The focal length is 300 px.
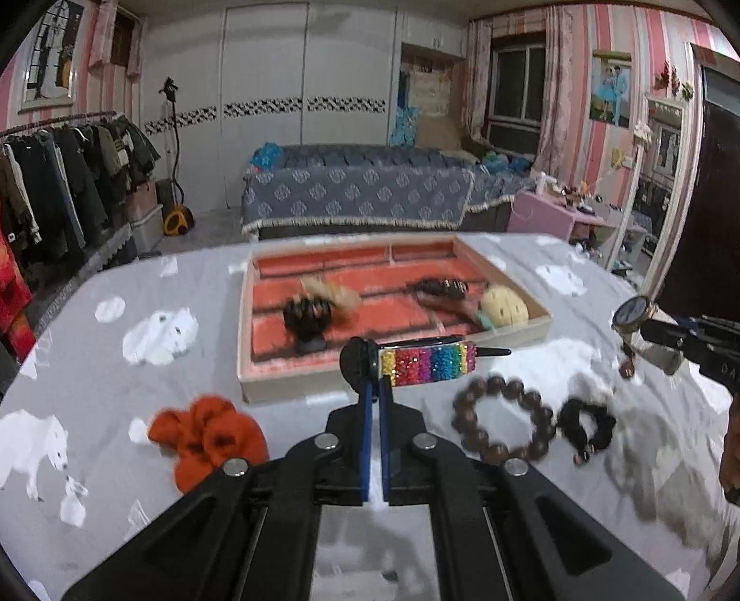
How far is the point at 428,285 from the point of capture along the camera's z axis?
35.4 centimetres

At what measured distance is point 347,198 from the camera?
146.3 cm

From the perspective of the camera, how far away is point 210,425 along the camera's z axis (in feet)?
0.52

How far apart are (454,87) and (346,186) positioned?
9.694ft

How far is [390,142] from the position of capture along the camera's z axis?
3204mm

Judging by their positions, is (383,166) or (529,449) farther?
(383,166)

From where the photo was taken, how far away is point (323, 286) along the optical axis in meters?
0.29

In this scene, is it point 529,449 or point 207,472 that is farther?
point 529,449

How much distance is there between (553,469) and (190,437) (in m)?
0.27

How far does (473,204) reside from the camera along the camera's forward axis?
1.70 metres

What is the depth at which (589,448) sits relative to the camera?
17.4 cm

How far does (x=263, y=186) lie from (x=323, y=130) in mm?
2143

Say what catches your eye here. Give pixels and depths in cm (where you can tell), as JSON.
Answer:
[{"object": "black scrunchie", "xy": [588, 423], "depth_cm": 20.4}, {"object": "rainbow rhinestone hair clip", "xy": [433, 364], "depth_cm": 13.2}, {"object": "orange scrunchie", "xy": [208, 435], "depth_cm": 15.2}, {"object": "wooden tray", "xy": [258, 395], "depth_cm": 22.0}, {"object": "brown bead bracelet", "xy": [504, 419]}]

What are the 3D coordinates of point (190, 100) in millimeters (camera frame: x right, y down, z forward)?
(-1969, -2200, 2211)

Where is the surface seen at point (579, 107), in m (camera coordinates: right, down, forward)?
(1.735, -1.624, 1.580)

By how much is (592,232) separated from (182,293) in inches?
90.93

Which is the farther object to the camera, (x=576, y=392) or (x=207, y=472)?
(x=576, y=392)

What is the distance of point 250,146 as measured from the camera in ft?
9.08
